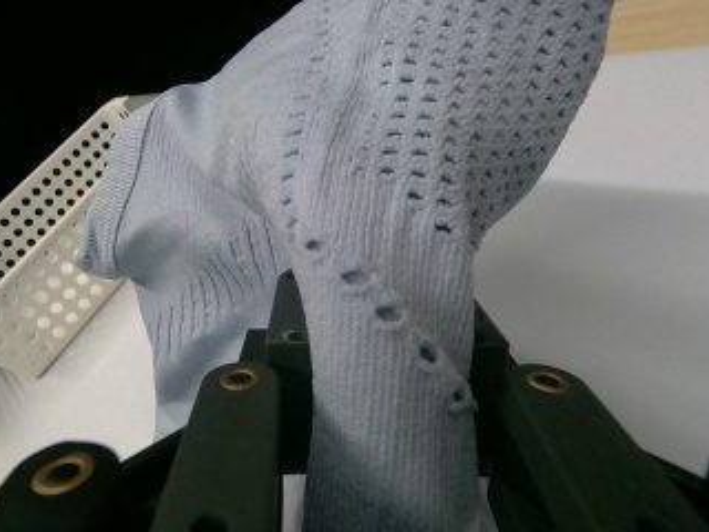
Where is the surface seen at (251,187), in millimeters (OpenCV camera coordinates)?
(-19, -14, 87)

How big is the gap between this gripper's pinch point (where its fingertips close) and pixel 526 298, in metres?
0.13

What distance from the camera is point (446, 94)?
0.239 feet

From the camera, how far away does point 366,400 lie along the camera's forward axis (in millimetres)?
69

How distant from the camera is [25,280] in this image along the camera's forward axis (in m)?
0.33

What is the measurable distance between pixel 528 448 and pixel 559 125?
0.05 meters

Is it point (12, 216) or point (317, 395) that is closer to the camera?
point (317, 395)

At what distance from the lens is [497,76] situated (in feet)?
0.24

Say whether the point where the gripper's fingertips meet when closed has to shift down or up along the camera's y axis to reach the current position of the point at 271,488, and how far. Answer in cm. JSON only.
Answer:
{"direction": "down", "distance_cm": 1.7}

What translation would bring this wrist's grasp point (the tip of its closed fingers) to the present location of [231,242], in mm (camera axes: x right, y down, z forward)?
(-32, -13, 11)

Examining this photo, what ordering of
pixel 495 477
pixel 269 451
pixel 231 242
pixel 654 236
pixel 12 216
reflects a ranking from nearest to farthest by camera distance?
pixel 269 451, pixel 495 477, pixel 231 242, pixel 654 236, pixel 12 216

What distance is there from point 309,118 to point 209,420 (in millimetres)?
48

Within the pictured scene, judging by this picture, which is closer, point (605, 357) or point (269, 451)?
point (269, 451)

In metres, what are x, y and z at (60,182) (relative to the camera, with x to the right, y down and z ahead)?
(-0.305, -0.086, 0.475)

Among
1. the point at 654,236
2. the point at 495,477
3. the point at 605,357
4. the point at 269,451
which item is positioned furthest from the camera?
the point at 654,236

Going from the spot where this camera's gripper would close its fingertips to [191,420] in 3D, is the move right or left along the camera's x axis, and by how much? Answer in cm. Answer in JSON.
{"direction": "left", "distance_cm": 2.1}

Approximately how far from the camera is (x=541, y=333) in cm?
20.7

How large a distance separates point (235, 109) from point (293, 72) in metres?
0.02

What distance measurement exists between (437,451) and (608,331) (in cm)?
15.3

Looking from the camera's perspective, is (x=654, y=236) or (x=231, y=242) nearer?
(x=231, y=242)

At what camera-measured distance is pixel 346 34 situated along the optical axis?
7.8cm

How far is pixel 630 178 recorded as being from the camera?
0.772 feet

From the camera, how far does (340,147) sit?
0.07 m

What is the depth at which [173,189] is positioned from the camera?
125 millimetres

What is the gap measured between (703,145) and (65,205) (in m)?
0.53

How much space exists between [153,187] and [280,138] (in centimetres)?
6.6

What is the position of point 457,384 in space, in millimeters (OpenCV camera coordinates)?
(15, 17, 71)
